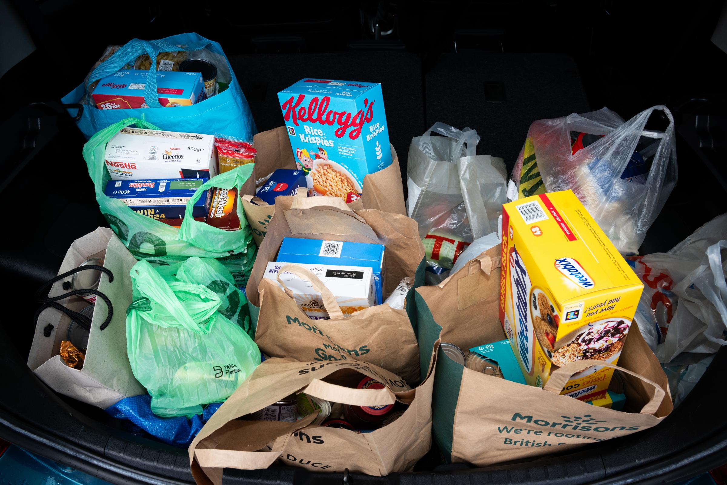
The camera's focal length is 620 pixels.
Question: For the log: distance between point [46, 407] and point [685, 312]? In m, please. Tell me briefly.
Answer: Somewhere around 0.905m.

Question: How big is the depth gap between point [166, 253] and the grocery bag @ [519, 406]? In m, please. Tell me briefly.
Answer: Close to 0.341m.

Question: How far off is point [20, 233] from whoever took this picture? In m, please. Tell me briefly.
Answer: About 0.990m.

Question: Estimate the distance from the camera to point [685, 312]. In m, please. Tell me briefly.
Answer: Depth: 0.920m.

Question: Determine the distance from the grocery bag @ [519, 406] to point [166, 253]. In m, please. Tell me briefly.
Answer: Roughly 0.653m.

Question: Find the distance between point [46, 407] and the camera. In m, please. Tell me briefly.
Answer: Approximately 0.810m.

